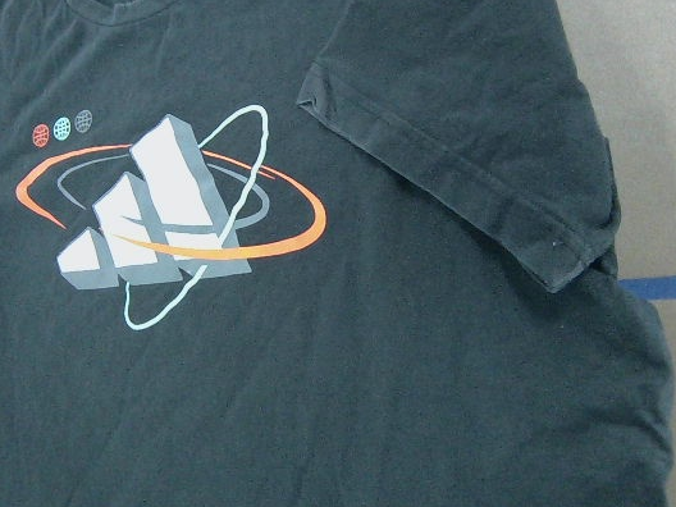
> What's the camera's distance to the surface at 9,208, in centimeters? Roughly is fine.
Close to 45 centimeters.
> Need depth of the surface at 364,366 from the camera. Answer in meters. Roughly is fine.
Estimated at 0.31 meters.
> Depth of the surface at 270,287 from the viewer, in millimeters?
Approximately 346 millimeters.
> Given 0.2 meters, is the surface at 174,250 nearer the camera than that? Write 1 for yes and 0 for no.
0
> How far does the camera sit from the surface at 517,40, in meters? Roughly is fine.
Roughly 0.29 meters from the viewpoint.
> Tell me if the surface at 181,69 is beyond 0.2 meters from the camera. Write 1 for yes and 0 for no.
1
